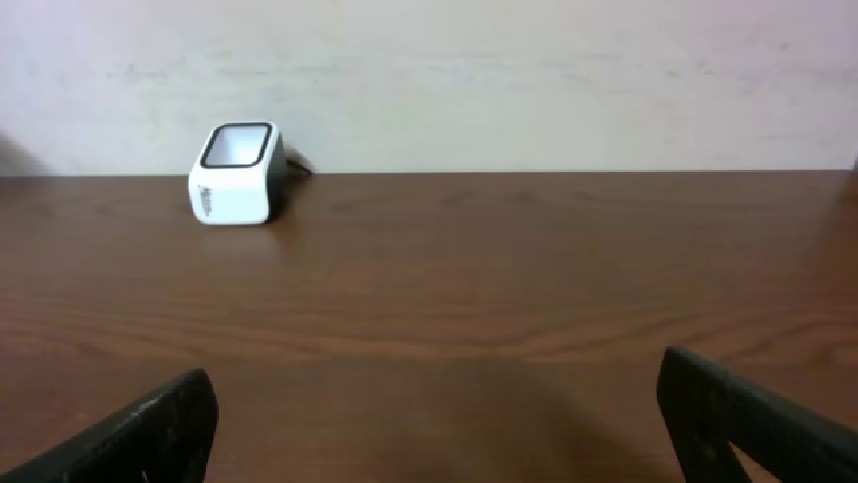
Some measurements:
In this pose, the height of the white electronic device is 8cm.
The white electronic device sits 47cm from the camera.
